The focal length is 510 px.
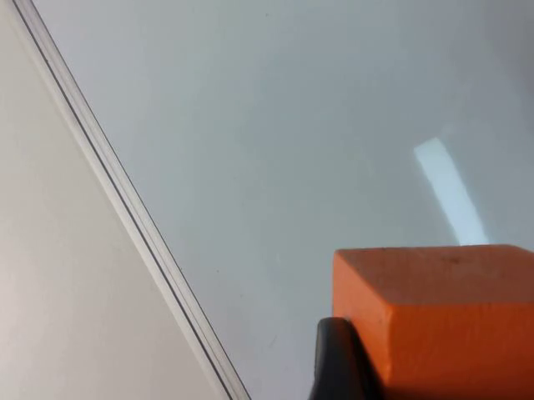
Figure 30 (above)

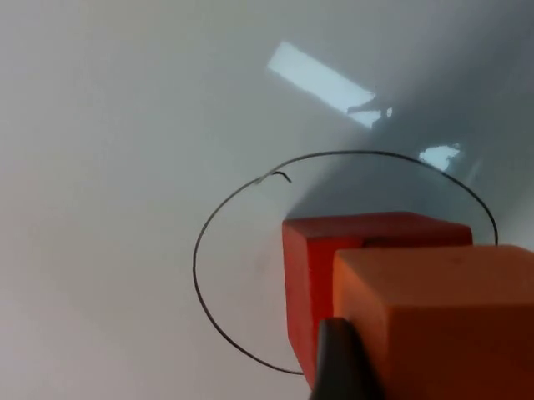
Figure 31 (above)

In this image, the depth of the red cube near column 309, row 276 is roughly 14.9 centimeters.
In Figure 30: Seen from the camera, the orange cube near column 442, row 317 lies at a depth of 9.3 centimeters.
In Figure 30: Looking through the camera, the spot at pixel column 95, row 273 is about 32.9 centimeters away.
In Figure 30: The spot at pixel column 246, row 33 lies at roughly 34.9 centimeters from the camera.
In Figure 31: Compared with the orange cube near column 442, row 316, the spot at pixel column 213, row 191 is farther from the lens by 10.7 centimeters.
